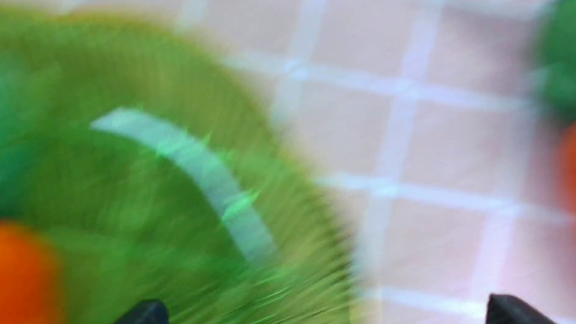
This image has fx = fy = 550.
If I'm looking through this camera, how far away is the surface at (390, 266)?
21.4 cm
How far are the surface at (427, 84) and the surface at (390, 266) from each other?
7.5 cm
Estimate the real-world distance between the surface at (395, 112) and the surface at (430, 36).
3.5 cm
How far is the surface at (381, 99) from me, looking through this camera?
22.4 cm
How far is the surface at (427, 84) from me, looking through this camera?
22.5 cm
